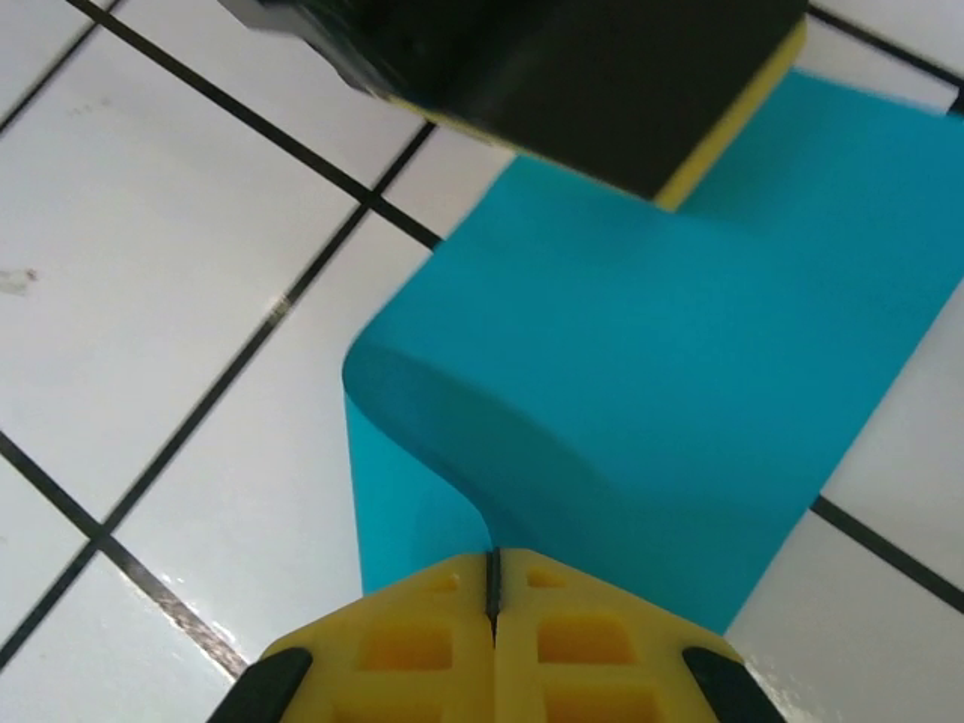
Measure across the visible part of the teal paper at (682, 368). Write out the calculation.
Physical size ≈ 9.6 cm
Opposite edges: (464, 223), (832, 468)
Size in pixels = √((832 − 464)² + (468 − 223)²) = 442 px
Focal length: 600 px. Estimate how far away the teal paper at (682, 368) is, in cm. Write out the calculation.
Depth = focal length × physical size ÷ size in pixels = 600 × 9.6 ÷ 442 = 13.0 cm
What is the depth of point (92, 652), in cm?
13.0
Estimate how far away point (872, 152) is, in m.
0.132
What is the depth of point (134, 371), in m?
0.142
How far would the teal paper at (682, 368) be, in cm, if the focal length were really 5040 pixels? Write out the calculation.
Depth = focal length × physical size ÷ size in pixels = 5040 × 9.6 ÷ 442 = 109.5 cm
